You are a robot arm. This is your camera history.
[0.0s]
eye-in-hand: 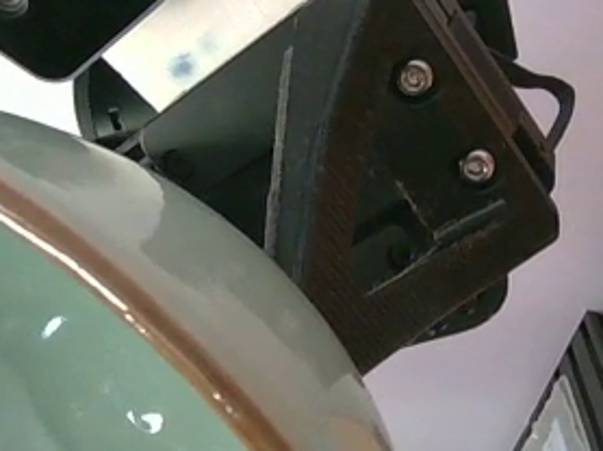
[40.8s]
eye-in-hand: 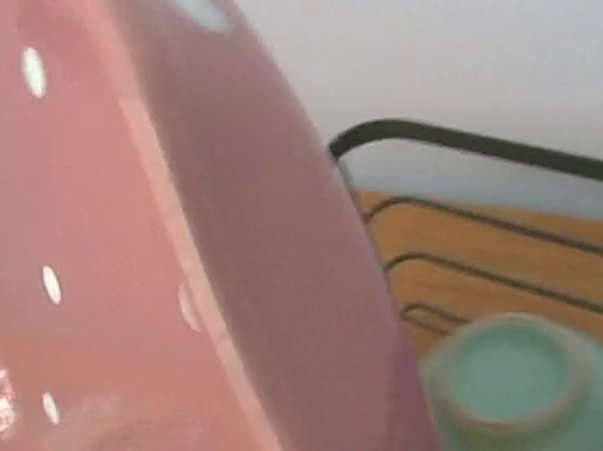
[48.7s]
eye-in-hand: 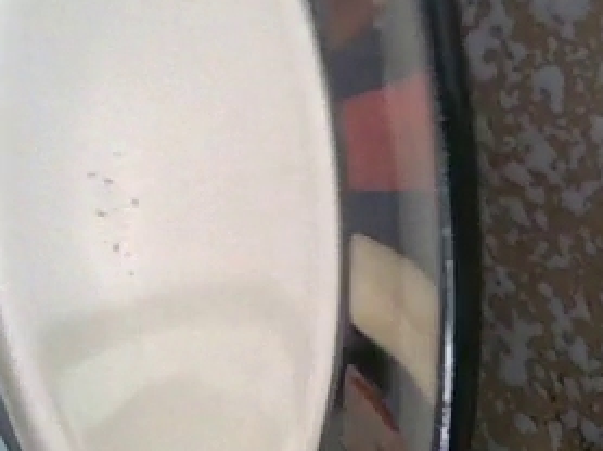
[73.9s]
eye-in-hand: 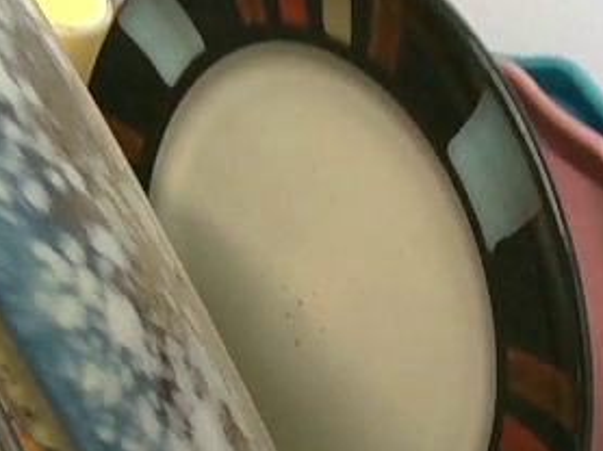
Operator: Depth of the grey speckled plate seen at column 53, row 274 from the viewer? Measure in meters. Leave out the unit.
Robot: 0.072
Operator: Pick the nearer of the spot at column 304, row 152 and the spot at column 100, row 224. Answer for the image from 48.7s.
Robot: spot at column 304, row 152
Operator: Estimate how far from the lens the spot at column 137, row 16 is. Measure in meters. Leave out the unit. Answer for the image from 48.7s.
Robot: 0.165
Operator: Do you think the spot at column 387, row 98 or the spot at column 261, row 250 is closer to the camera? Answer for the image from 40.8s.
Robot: spot at column 261, row 250
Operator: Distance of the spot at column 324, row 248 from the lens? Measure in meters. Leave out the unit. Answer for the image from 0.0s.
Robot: 0.124
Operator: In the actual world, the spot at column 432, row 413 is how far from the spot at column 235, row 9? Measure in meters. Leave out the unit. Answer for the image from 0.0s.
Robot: 0.724
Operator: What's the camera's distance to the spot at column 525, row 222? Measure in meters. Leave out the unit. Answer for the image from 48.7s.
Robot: 0.112
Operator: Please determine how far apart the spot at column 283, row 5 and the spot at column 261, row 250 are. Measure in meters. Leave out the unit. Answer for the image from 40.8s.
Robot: 0.442
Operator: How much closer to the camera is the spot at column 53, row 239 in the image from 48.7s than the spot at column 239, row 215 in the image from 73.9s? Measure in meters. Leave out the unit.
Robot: 0.069
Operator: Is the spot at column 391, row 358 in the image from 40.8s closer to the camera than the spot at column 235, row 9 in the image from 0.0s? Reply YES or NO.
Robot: YES.
